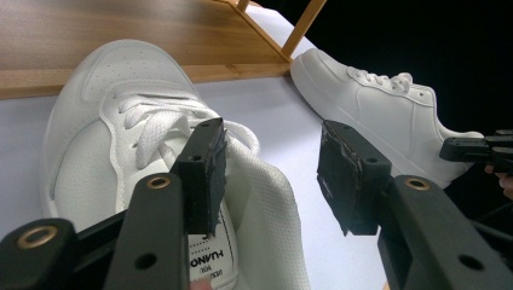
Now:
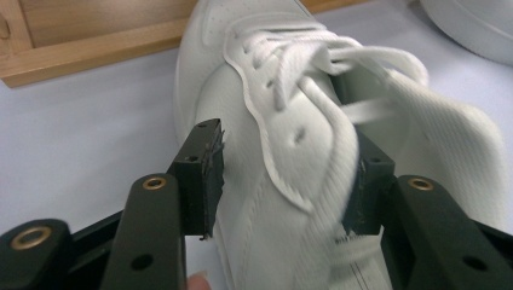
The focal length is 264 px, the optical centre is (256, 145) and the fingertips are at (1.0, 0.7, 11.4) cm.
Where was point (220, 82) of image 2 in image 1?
[91, 136]
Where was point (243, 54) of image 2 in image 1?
[117, 114]
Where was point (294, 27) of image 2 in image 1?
[169, 95]
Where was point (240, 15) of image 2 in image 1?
[124, 77]
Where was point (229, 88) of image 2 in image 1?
[98, 143]
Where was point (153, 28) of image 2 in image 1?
[30, 72]
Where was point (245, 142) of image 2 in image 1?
[103, 194]
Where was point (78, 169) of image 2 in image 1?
out of view
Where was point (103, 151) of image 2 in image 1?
out of view
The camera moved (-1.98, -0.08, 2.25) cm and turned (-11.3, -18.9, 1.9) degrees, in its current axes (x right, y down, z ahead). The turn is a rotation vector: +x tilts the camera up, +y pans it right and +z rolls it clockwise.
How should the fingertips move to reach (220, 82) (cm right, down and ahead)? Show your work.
In image 1: (91, 136)
Lens distortion: small
Without the rotation = (91, 136) rotated by (11.3, 18.9, -1.9) degrees = (191, 91)
Disparity in x = 191 - 220 = -29 px
Pixels from centre = 191 - 256 = -65 px
Depth = (focal length * move right - pixels from centre * move ahead) / disparity = (264 * (-1.98) - (-65) * 2.25) / (-29) = (-522.72 - (-146.25)) / (-29) = -376.47 / (-29) = 13.0 cm
Right of the camera = (x - centre x) * depth / focal length = (220 - 256) * 13.0 / 264 = -1.8 cm
Down from the camera = (y - centre y) * depth / focal length = (82 - 145) * 13.0 / 264 = -3.1 cm
Offset = (right, down, depth) - fingertips = (-1.8, -3.1, 13.0) - (1.0, 0.7, 11.4) = (-2.8, -3.8, 1.6) cm
Would closing now pinch that exact spot? no
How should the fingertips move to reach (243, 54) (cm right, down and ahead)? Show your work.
In image 1: (117, 114)
Lens distortion: small
Without the rotation = (117, 114) rotated by (11.3, 18.9, -1.9) degrees = (210, 68)
Disparity in x = 210 - 243 = -33 px
Pixels from centre = 210 - 256 = -46 px
Depth = (focal length * move right - pixels from centre * move ahead) / disparity = (264 * (-1.98) - (-46) * 2.25) / (-33) = (-522.72 - (-103.5)) / (-33) = -419.22 / (-33) = 12.7 cm
Right of the camera = (x - centre x) * depth / focal length = (243 - 256) * 12.7 / 264 = -0.6 cm
Down from the camera = (y - centre y) * depth / focal length = (54 - 145) * 12.7 / 264 = -4.4 cm
Offset = (right, down, depth) - fingertips = (-0.6, -4.4, 12.7) - (1.0, 0.7, 11.4) = (-1.6, -5.1, 1.3) cm
Would closing now pinch that exact spot? no
